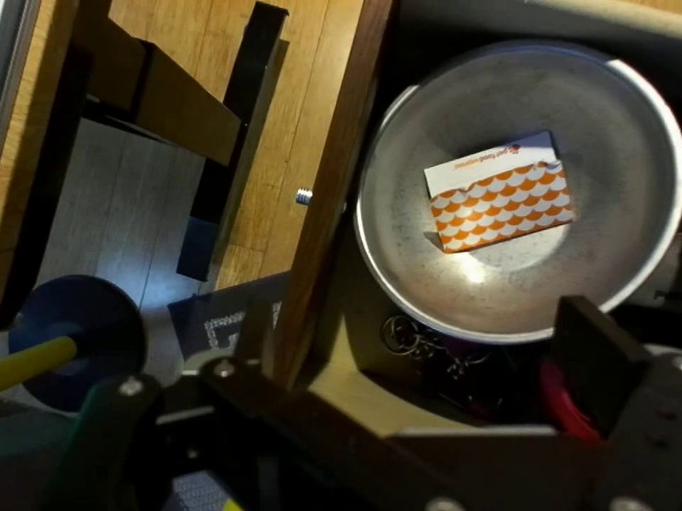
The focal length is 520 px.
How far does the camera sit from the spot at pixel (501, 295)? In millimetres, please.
~354 mm.
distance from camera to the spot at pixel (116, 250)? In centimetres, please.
~129.6 cm.
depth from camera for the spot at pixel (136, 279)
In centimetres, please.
~129.9 cm.
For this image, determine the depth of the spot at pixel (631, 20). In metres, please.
~0.259 m.
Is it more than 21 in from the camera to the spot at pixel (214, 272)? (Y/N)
Y.
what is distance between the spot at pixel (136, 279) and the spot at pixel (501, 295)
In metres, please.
~1.135 m.
